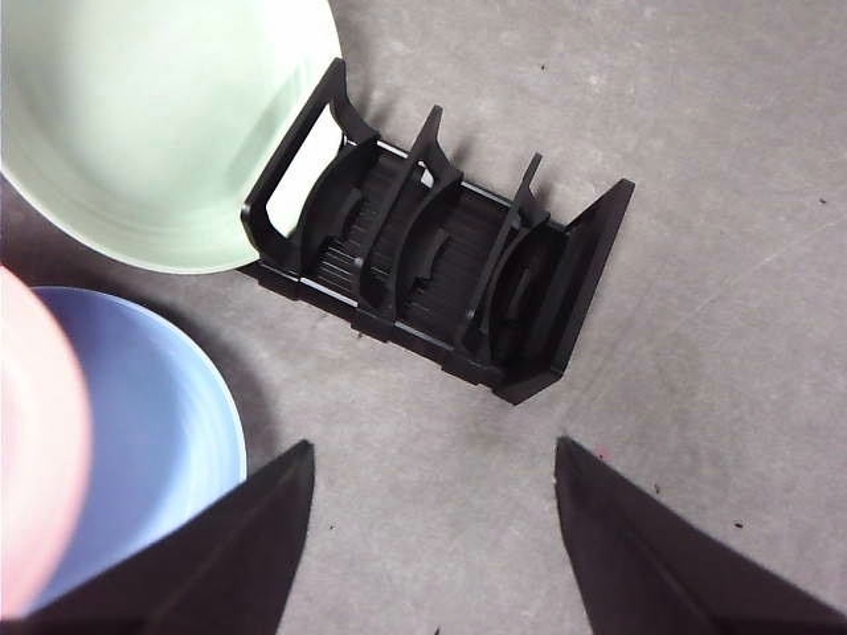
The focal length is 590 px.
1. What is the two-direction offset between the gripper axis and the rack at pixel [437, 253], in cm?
right: 0.2 centimeters, then down: 2.3 centimeters
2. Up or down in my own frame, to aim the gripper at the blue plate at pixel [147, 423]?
down
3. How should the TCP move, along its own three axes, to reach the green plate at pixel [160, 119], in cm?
left: 13.8 centimeters, then up: 5.5 centimeters, then forward: 21.4 centimeters
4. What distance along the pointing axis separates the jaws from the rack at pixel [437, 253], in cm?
about 24.7 centimeters
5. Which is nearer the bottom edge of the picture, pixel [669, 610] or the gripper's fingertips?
pixel [669, 610]
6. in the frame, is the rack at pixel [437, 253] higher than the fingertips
yes
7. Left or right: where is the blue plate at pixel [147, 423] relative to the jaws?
left
